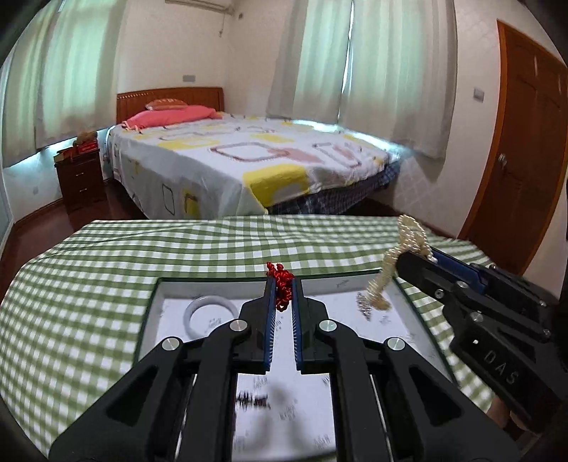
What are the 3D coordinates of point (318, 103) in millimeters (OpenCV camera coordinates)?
(284, -1060, 1620)

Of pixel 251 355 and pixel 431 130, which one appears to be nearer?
pixel 251 355

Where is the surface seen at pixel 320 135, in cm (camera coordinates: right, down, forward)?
(23.8, -62.7, 135.1)

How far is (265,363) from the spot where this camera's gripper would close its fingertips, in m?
0.067

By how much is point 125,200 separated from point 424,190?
2.456 metres

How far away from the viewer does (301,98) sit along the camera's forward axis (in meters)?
1.677

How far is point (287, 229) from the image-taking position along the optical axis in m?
0.467

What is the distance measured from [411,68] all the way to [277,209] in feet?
5.005

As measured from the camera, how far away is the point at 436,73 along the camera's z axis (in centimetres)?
94.0

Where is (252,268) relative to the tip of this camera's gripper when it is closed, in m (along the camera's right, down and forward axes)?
(-0.049, 0.025, 0.202)

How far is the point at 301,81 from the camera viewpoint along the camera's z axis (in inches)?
63.04

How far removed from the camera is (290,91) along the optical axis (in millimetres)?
1725

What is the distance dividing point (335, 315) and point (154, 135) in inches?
52.01

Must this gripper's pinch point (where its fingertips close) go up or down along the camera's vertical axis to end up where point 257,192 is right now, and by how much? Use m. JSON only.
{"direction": "up", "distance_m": 0.118}

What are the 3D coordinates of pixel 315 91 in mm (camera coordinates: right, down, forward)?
(260, -1172, 1590)

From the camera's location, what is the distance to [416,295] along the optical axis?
1.010 feet

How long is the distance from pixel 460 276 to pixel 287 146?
33.59 inches

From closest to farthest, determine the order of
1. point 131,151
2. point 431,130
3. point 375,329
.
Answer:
point 375,329 < point 131,151 < point 431,130

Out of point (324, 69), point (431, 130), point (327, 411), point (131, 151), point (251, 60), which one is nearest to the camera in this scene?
point (327, 411)

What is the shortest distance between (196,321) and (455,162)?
5.832 ft

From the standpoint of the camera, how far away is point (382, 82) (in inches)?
48.67

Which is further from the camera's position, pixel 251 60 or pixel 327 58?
pixel 251 60

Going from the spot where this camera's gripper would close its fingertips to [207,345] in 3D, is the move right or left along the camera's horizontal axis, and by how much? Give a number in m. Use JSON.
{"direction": "left", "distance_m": 0.027}

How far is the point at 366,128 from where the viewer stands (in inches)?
58.21

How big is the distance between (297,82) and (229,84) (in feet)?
3.775

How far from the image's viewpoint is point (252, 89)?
82.11 inches

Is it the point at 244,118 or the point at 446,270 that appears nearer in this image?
the point at 446,270
